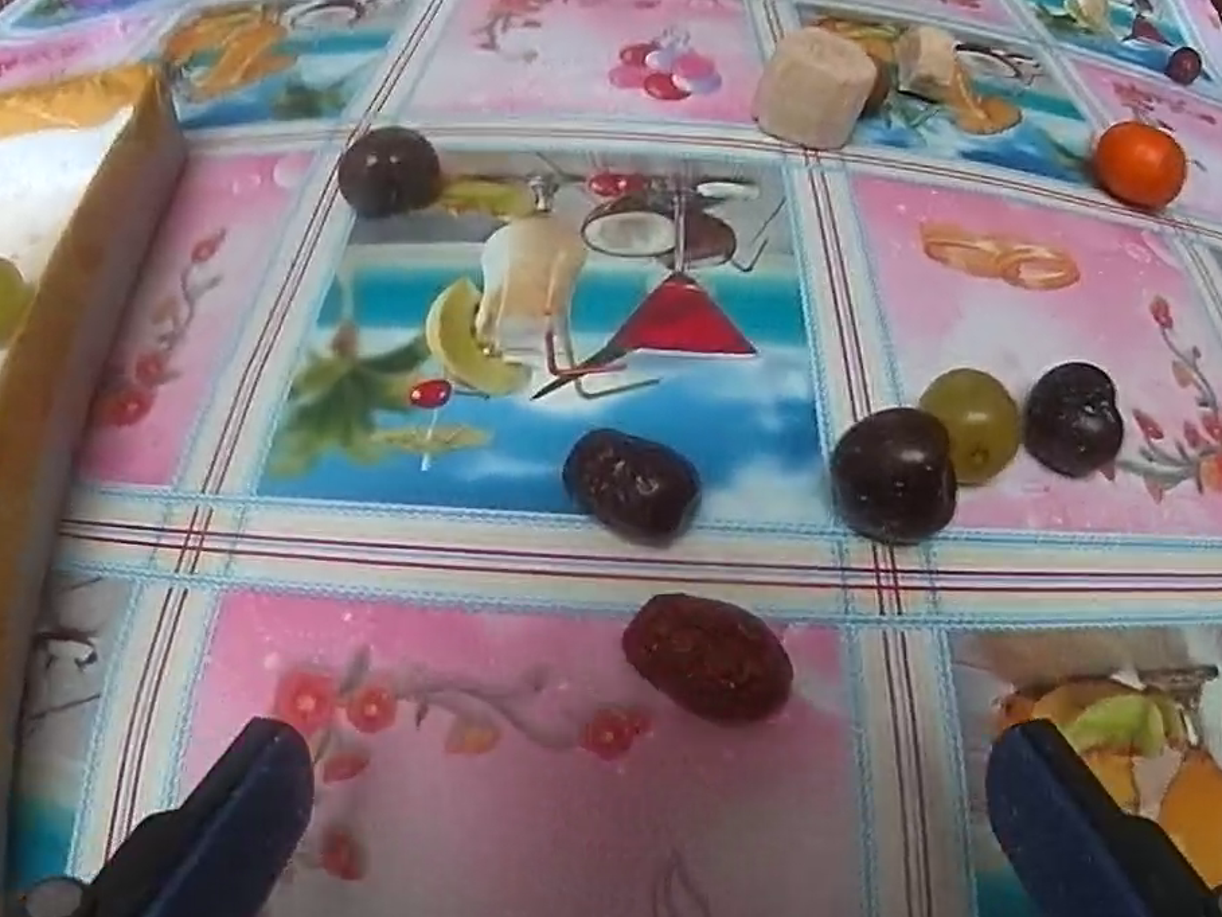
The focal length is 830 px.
Say the depth of the yellow-rimmed tray at (27,422). Answer in cm.
13.5 centimeters.
For the dark red date at (709,656), is its width over 5 centimeters? (yes/no)
No.
Estimate the distance that separates the green grape at (972,406) and the dark red date at (709,656). Answer in cm.
~7.9 centimeters
